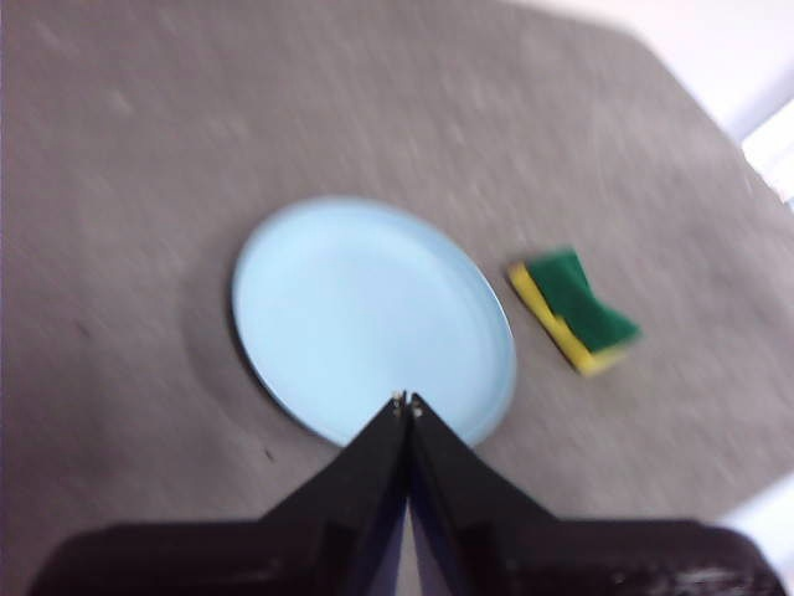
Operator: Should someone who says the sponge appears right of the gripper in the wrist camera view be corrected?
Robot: No
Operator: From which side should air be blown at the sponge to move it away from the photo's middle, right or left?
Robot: Left
